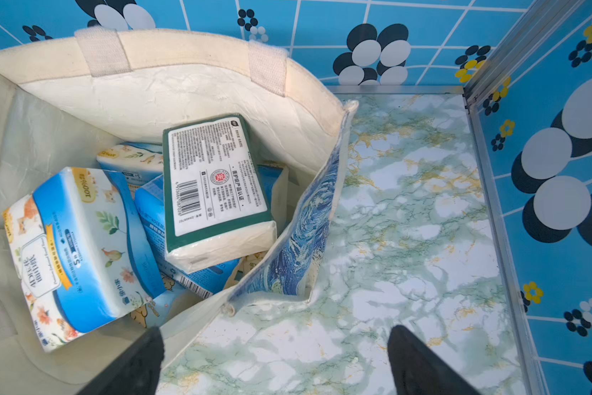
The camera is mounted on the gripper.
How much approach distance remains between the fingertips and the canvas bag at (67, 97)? about 8 inches
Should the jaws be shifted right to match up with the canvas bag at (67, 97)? nope
